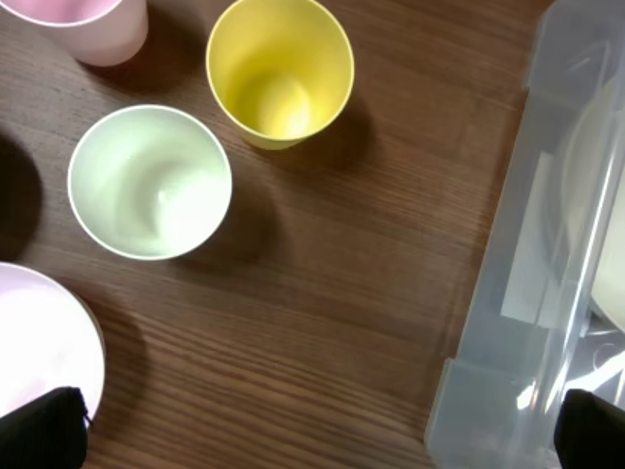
Prompt: Tell me if the surface at column 8, row 279 is beyond 0.2m from the camera.
Response: Yes.

Prompt: What is the depth value of the surface at column 180, row 70?
Response: 0.329m.

Prompt: Give me the depth of the surface at column 406, row 159.
Response: 0.346m.

Prompt: What's the camera depth reading for the surface at column 245, row 371?
Response: 0.329m.

Prompt: Which one is farther, camera-wise: the surface at column 111, row 15 or the surface at column 256, row 279?
Response: The surface at column 256, row 279.

Prompt: The surface at column 245, row 371 from the surface at column 256, row 279, distance?
Response: 0.062m.

Prompt: Tell me the distance from the viewpoint to the surface at column 362, row 394.
Response: 0.338m.

